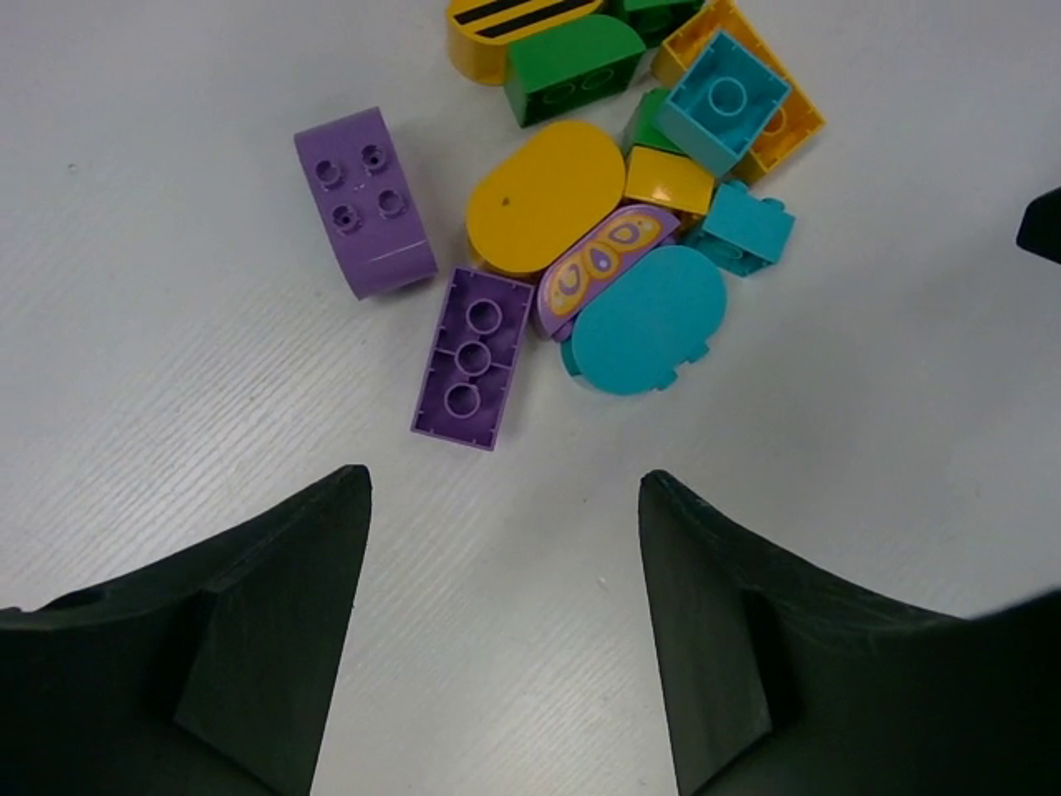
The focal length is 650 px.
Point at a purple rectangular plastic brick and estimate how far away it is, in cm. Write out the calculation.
Pixel: (348, 156)
Endpoints: (335, 121), (395, 287)
Apparent size = √((395 − 335)² + (287 − 121)²) = 177 px
Real size ≈ 5.8 cm
Depth = focal length × real size ÷ apparent size = 650 × 5.8 ÷ 177 = 21.3 cm
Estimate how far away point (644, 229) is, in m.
0.232
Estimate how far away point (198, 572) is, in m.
0.085
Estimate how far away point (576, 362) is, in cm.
23.3
